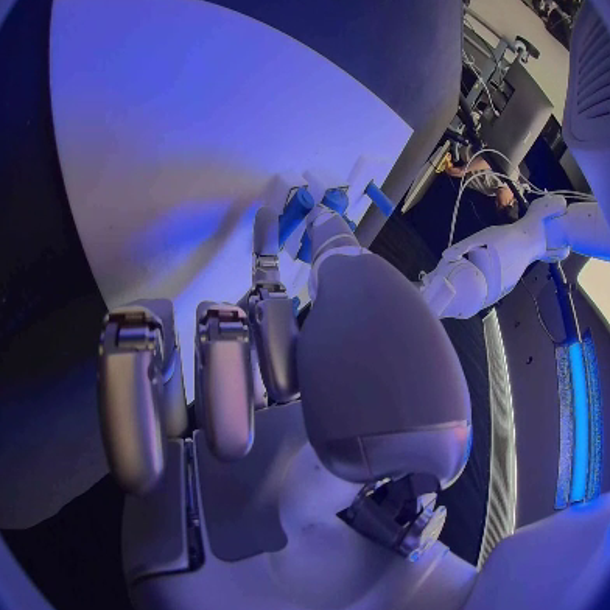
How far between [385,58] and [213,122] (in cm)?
14.1

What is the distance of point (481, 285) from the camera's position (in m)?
0.282

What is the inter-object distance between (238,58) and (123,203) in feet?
0.211

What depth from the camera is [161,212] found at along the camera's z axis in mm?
77

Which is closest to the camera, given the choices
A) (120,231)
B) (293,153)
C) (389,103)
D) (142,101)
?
(142,101)

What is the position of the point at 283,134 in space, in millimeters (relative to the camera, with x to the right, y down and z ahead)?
(-12, -76, 102)

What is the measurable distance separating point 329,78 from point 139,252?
128 mm

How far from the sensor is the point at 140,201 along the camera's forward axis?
6.6 cm

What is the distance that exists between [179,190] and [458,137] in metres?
0.898

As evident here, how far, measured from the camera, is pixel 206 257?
12.4 cm

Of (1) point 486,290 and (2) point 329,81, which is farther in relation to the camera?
(1) point 486,290

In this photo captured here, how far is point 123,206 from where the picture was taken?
0.198ft

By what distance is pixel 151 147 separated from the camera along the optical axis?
0.182 feet

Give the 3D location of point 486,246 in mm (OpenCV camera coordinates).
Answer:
(334, -77, 295)

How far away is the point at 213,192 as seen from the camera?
0.095 meters

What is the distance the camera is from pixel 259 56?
0.060m

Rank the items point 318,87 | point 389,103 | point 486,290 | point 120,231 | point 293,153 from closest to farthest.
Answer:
point 120,231, point 318,87, point 293,153, point 389,103, point 486,290

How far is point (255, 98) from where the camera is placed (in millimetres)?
74

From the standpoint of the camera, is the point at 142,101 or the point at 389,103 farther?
the point at 389,103

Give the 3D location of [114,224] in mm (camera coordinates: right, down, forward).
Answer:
(-78, -24, 61)

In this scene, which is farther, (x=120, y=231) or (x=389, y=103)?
(x=389, y=103)

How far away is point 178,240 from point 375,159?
0.229 meters

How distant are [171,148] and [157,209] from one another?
0.94 inches
